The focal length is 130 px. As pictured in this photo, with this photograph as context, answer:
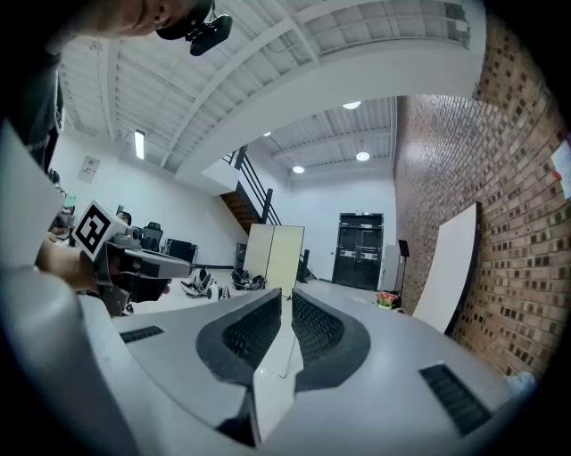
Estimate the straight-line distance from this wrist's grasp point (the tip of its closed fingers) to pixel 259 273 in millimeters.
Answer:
3803

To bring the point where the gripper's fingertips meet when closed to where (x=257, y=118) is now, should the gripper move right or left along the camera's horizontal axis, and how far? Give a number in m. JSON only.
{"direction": "left", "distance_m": 0.310}

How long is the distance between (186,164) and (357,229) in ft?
20.626

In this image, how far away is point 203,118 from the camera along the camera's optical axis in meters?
1.588

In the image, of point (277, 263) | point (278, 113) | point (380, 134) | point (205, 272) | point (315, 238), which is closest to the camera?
point (278, 113)

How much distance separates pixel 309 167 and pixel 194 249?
6941 millimetres

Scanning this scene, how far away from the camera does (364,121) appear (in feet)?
12.438

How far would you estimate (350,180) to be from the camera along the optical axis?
606.5 cm

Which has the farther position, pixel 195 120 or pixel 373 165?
pixel 373 165

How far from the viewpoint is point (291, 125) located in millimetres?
4697

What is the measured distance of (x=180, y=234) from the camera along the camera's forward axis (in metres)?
3.410

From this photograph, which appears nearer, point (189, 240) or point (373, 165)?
point (189, 240)

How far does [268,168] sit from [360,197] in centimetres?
457.8

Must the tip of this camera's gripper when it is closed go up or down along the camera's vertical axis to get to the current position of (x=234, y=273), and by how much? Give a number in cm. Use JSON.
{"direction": "down", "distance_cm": 124.0}

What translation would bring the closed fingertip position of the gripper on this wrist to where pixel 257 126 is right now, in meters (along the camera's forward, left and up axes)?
(1.259, 0.331, 1.214)

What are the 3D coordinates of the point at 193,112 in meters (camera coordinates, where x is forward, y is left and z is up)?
(1.275, 1.252, 1.519)

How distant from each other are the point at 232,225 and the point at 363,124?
636.2cm

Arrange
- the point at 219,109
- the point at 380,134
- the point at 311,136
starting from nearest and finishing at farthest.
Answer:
the point at 219,109 → the point at 380,134 → the point at 311,136

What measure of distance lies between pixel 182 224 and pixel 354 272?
21.489ft

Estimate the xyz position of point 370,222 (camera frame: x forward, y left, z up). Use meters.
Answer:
(5.245, -3.649, 0.117)

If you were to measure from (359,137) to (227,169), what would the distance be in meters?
4.908

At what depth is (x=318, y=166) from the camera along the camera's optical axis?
23.173ft

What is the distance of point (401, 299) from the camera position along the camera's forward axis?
97.77 inches

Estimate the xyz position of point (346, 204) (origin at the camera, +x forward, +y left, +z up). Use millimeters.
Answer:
(5932, -2828, 961)

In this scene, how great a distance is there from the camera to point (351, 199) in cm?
587.3

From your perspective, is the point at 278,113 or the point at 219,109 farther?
the point at 219,109

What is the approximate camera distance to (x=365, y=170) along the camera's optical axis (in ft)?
18.832
